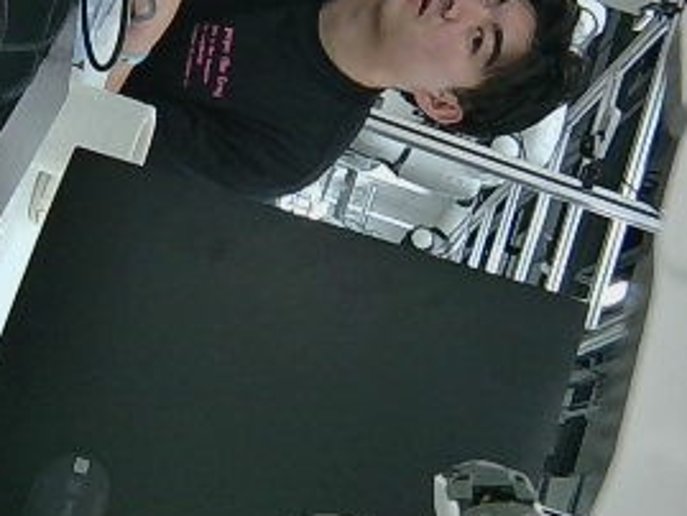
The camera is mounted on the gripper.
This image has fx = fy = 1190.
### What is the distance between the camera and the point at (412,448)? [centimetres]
About 65.6 cm

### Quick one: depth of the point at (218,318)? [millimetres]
About 669 mm

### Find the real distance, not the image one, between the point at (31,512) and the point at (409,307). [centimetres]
About 24.0 cm

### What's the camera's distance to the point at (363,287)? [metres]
About 0.672 m

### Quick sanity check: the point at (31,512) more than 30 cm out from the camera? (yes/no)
Yes

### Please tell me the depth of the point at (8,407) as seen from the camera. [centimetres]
About 65.7 cm

